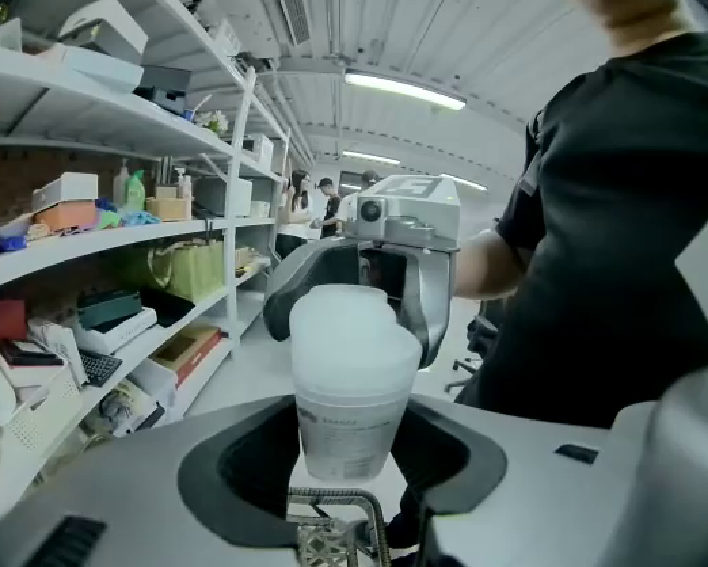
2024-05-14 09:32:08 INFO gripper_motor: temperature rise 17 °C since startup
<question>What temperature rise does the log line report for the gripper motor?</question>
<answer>17 °C</answer>
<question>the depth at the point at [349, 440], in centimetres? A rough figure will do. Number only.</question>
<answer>7</answer>
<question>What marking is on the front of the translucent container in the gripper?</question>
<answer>Faint grey printed text</answer>
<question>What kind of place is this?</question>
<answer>It is an indoor storage or workshop area with metal shelves and strip lights on the ceiling.</answer>
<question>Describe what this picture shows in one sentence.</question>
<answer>A gripper holds translucent plastic containers in a storage room, with cluttered shelves on the left, a person in a black T-shirt on the right and a few people in the background.</answer>
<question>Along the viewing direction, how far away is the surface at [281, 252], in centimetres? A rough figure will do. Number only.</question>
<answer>210</answer>
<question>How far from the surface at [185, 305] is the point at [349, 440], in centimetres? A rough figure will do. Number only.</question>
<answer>108</answer>
